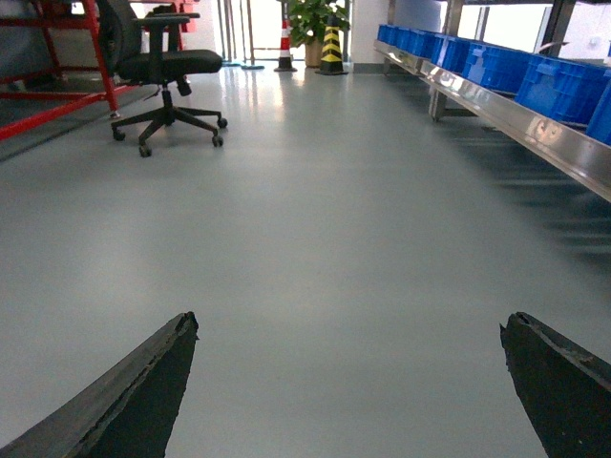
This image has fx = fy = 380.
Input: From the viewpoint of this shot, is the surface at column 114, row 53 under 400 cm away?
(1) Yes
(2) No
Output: (1) Yes
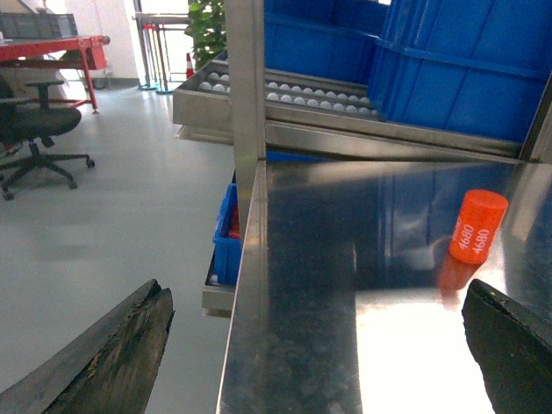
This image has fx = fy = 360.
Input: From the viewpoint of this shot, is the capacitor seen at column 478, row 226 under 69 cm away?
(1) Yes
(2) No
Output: (1) Yes
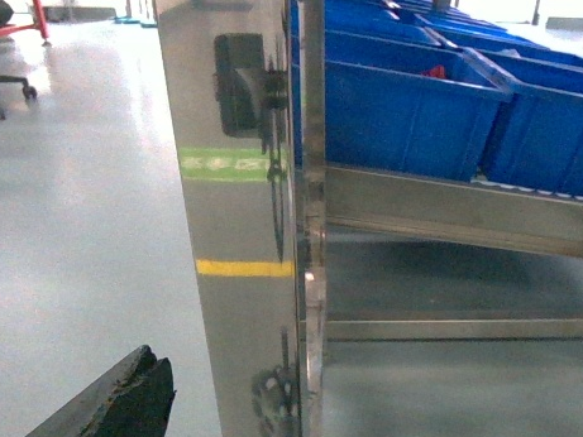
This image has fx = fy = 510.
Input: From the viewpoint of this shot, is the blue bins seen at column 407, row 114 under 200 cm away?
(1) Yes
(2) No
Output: (1) Yes
